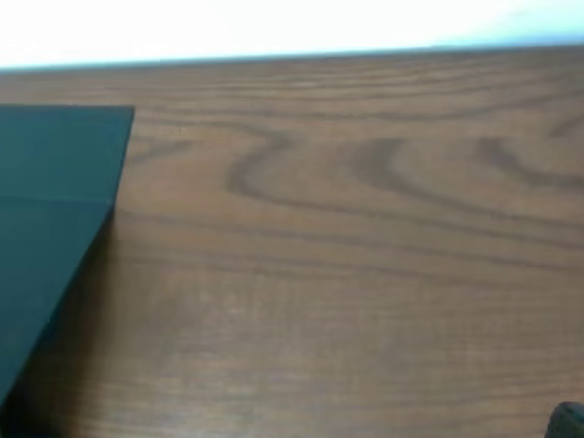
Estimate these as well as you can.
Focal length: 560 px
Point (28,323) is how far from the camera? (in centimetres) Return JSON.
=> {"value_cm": 33.3}
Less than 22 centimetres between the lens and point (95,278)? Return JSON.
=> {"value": false}
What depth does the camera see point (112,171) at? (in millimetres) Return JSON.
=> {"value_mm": 412}
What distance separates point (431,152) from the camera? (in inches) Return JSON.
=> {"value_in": 14.6}
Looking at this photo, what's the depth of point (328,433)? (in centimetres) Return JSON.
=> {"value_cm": 33.1}
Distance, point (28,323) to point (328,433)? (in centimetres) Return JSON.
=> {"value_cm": 19.5}
